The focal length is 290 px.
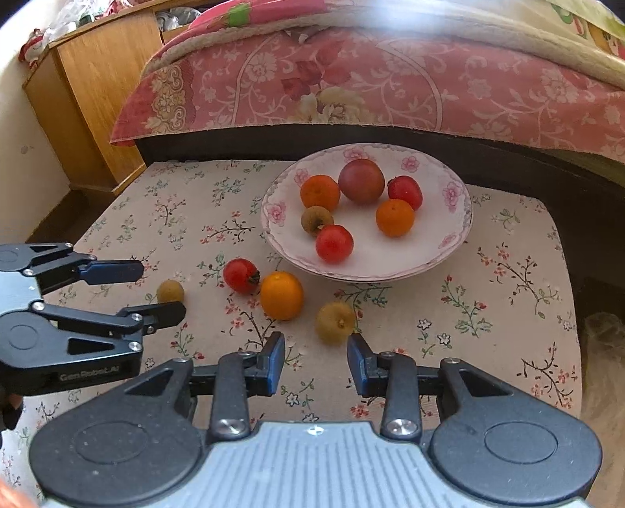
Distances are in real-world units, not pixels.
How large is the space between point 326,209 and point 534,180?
229mm

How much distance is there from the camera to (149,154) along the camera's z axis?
1.445ft

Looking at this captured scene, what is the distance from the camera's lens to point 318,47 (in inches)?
10.30

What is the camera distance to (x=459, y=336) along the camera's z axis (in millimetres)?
179

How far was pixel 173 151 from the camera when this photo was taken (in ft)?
1.372

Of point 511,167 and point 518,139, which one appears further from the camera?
point 511,167

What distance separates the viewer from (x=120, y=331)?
0.132 m

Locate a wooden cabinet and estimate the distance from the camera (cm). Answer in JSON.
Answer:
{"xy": [96, 89], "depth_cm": 54.1}

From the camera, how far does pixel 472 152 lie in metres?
0.259

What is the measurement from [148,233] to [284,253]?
203 mm

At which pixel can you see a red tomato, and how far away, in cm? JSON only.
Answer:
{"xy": [242, 274], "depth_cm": 22.3}

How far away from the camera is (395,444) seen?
0.049 m

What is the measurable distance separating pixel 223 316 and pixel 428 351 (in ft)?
0.516

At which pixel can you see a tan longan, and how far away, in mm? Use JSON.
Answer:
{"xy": [169, 292], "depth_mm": 224}

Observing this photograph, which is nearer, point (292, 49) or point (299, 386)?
point (299, 386)

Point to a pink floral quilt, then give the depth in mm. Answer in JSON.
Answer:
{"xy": [351, 80], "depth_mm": 270}

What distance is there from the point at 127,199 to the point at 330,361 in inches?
15.14

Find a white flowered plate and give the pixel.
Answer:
(367, 276)

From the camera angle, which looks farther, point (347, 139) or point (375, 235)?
point (347, 139)

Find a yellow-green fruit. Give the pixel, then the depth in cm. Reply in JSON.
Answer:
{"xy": [335, 321], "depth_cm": 18.4}

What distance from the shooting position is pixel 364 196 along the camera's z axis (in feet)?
0.846

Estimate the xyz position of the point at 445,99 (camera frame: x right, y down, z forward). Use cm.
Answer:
(12.8, -15.3, 23.7)

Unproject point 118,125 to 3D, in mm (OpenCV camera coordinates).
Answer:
(-326, -223, 382)
